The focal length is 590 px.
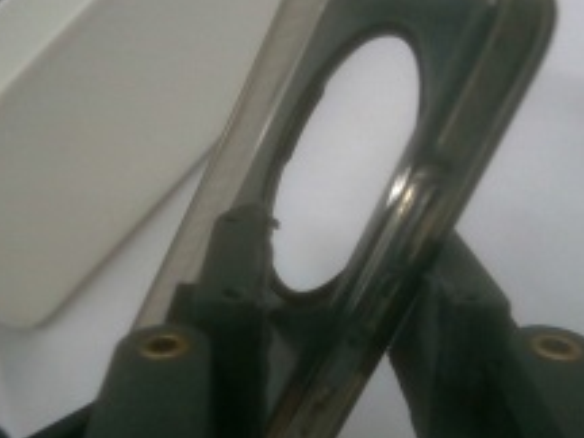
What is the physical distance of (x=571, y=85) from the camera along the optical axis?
211 millimetres

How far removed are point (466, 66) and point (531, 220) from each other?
0.13 meters

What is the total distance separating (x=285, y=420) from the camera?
8.7 cm

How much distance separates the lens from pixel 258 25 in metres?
0.27

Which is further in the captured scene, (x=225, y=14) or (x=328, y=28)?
(x=225, y=14)

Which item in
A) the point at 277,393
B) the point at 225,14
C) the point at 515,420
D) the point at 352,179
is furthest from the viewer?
the point at 225,14

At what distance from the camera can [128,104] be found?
24.9 cm

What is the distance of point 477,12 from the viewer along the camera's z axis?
79 millimetres

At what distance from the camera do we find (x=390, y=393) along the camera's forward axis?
18.1 cm

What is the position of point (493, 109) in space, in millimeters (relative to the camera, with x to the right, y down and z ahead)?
(27, -15, 78)

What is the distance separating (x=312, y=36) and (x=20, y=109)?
141mm

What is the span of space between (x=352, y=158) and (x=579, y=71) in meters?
0.09

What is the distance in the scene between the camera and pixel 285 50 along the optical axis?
0.495 feet

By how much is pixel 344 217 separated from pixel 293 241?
23 millimetres

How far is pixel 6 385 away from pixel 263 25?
0.20m

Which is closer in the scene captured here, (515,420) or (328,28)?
(515,420)

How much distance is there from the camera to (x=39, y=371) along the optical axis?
0.865ft

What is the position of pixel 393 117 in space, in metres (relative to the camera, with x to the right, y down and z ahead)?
(0.042, -0.042, 0.245)

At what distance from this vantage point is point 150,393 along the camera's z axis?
0.06 m

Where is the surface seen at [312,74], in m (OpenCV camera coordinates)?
(0.004, -0.032, 0.132)

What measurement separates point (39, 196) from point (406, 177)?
204 millimetres

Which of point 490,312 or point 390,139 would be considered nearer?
point 490,312

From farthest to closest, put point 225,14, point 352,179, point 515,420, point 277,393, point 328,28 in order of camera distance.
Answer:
point 225,14
point 352,179
point 328,28
point 277,393
point 515,420
